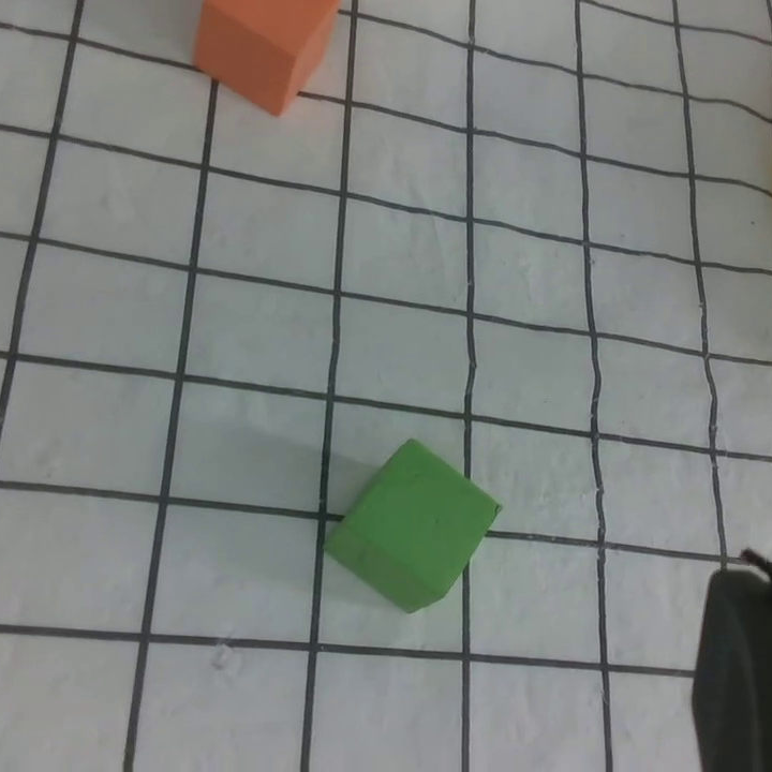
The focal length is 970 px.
To slide the orange cube at (261, 35) toward the green cube at (418, 521), which way should I push it, left or right, from the camera's view?
right
Which of the two gets the larger horizontal pixel coordinate, the green cube at (418, 521) or the orange cube at (261, 35)?
the green cube
